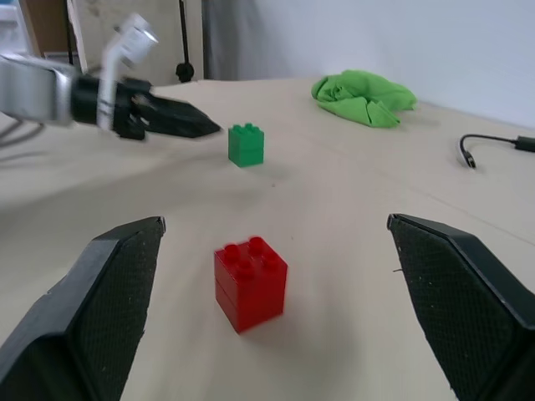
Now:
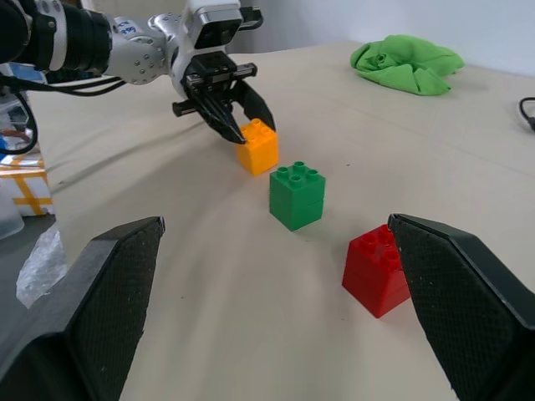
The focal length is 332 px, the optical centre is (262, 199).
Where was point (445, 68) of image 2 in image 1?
[396, 102]
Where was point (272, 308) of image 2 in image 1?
hidden
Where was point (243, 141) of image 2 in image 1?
moved
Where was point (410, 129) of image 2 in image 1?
[348, 158]
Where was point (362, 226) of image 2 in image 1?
hidden
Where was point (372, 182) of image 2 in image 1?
[290, 205]
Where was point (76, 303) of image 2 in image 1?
on the gripper
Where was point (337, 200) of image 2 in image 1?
[249, 220]
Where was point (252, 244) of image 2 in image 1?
hidden
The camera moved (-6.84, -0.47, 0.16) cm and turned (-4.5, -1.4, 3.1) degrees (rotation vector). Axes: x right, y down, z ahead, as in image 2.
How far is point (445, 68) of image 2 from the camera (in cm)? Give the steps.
Same point in image 1: (396, 102)
Lens distortion: small
Corrected for the turn = (396, 102) rotated by (4.5, 1.4, -3.1) degrees = (403, 64)
Parallax in x = 403 - 445 = -42 px
Pixels from centre = 403 - 262 = 141 px
Depth = (focal length * move right - pixels from centre * move ahead) / parallax = (332 * (-6.84) - 141 * 0.16) / (-42) = (-2270.88 - 22.56) / (-42) = -2293.44 / (-42) = 54.6 cm
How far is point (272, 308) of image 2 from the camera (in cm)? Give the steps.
Same point in image 1: hidden, so can't triangulate
Depth by eye: about 19.6 cm
